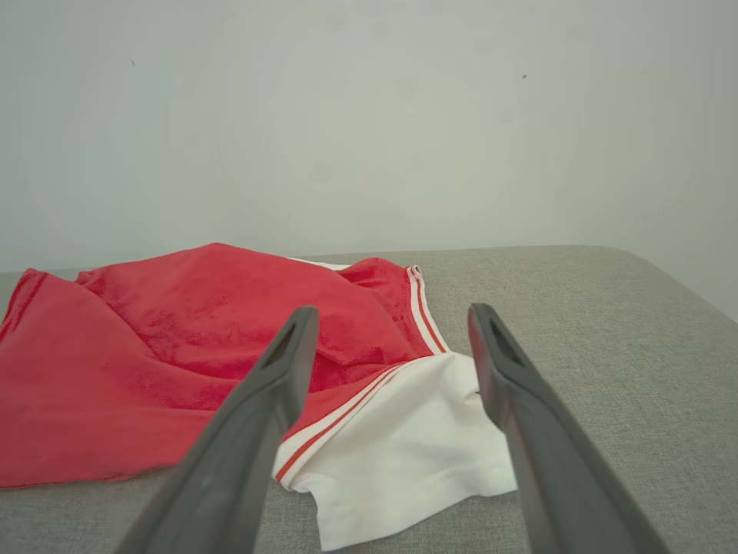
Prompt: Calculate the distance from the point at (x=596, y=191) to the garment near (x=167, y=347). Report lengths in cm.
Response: 65.9 cm.

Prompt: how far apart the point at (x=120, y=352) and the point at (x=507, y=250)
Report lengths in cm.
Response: 42.4 cm.

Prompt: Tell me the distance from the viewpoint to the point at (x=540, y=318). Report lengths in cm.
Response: 32.4 cm.

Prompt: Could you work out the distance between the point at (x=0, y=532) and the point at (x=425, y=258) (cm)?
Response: 41.2 cm.

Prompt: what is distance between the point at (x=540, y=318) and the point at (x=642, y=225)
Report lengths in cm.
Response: 47.4 cm.

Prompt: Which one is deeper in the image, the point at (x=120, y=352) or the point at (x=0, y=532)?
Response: The point at (x=120, y=352).

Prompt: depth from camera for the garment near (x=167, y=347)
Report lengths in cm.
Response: 30.9 cm.

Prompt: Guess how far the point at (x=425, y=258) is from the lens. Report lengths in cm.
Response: 46.8 cm.

